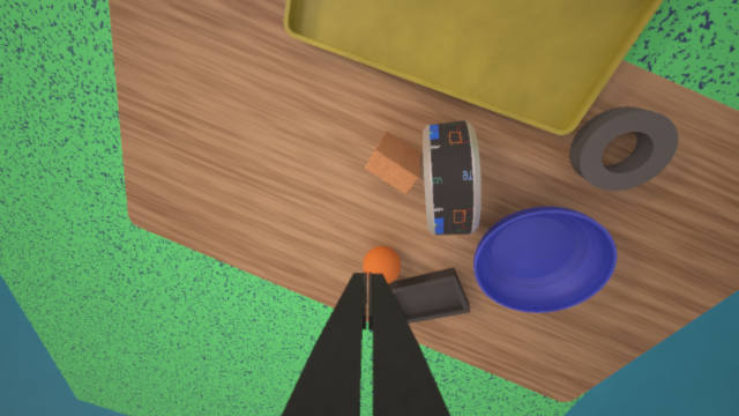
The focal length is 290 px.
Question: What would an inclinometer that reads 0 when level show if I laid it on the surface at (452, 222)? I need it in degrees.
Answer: 22 deg

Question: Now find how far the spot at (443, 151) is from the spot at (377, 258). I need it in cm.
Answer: 13.9 cm

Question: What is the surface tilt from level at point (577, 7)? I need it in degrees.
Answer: 0 deg

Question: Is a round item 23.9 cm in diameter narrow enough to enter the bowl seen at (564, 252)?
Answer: No

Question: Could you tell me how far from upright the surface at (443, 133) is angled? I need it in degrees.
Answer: 19 deg

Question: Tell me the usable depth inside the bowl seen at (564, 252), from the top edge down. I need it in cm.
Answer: 2.6 cm

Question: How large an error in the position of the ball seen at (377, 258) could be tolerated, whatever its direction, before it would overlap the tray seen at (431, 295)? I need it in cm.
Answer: 2.0 cm

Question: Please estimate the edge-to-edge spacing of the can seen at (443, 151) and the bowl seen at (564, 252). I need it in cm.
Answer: 2.6 cm

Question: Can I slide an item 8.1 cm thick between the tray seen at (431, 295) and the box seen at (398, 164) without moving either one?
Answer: Yes

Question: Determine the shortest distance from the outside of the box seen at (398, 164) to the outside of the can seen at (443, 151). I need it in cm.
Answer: 0.4 cm

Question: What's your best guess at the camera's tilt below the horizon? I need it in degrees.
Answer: 60 deg

